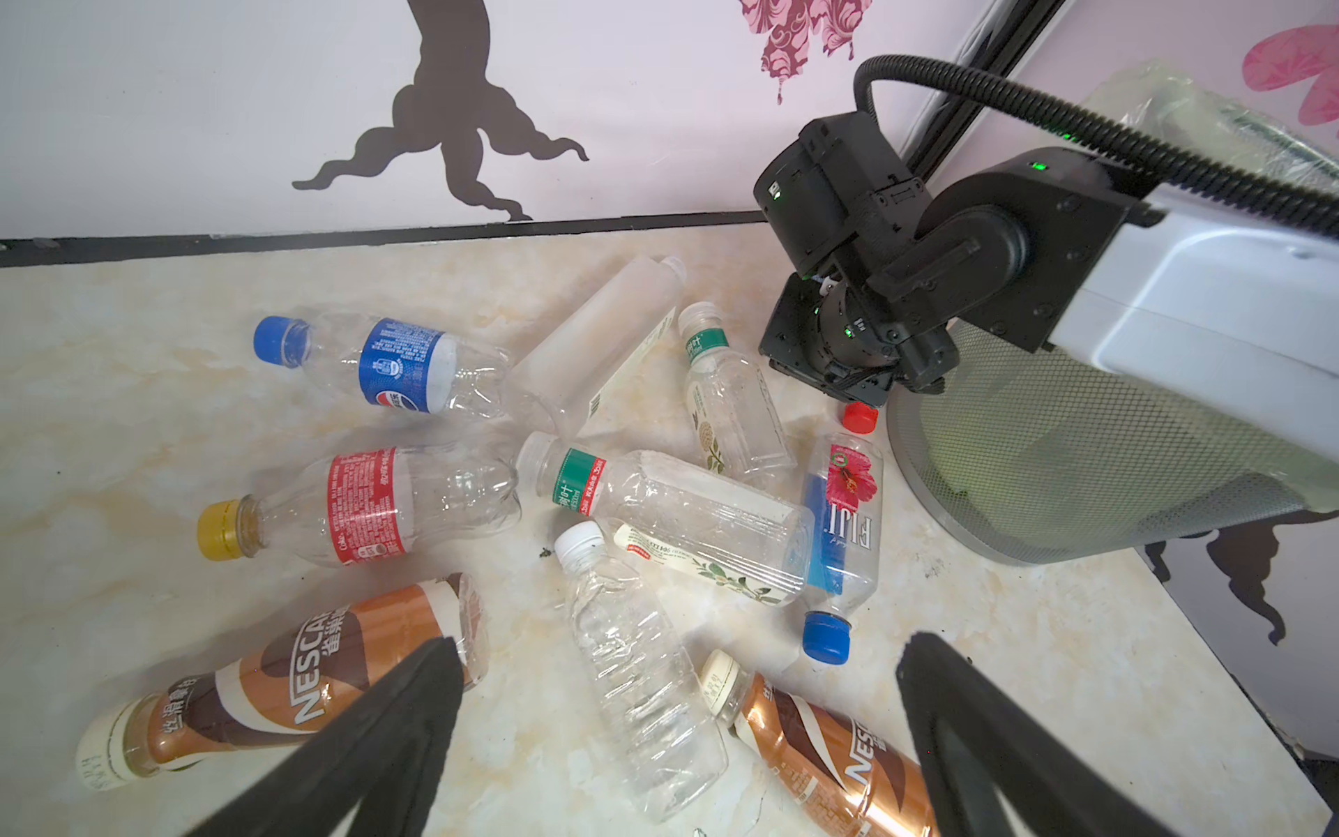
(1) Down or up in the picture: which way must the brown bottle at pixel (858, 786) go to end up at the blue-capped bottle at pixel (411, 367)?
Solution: up
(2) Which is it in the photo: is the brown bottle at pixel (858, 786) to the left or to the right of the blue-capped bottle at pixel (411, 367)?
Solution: right
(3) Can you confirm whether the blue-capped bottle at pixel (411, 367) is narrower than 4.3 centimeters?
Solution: No
